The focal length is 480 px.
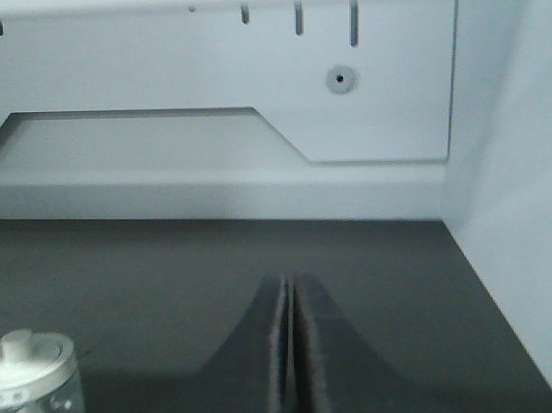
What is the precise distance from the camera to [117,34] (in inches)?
36.01

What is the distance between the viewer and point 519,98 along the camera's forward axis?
1.768ft

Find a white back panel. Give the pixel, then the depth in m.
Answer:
(218,97), 0.926 m

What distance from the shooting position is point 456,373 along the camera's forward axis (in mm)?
484

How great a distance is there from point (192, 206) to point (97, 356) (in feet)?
1.686

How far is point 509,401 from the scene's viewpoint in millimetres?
440

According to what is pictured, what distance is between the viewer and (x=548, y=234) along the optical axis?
1.523 feet

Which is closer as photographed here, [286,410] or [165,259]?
[286,410]

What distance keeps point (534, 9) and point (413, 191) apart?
1.599 feet

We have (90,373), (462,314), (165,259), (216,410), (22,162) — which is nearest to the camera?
(216,410)

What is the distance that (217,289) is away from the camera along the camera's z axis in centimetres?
69.4

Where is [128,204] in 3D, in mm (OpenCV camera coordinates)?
(-324, -6, 1057)

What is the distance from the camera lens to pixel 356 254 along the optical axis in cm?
79.4

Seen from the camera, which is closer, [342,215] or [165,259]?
[165,259]

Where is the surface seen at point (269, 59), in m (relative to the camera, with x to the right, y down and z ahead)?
(-0.013, -0.276, 0.886)

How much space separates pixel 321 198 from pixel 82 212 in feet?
1.753

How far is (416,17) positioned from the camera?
82.5 cm
